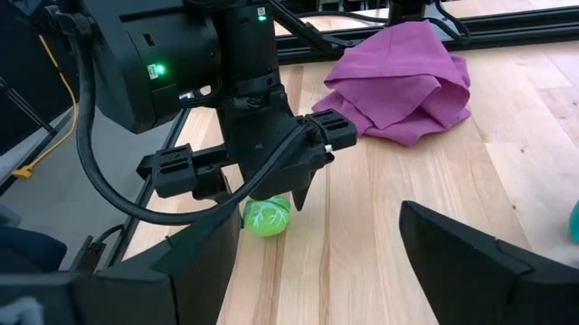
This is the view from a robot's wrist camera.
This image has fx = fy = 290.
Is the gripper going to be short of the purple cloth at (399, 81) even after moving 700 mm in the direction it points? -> no
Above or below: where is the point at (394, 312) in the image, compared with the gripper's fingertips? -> below
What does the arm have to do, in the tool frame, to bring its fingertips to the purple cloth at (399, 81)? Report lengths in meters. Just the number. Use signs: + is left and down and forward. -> [-0.123, -0.025, 0.278]
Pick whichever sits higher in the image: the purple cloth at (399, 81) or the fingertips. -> the purple cloth at (399, 81)
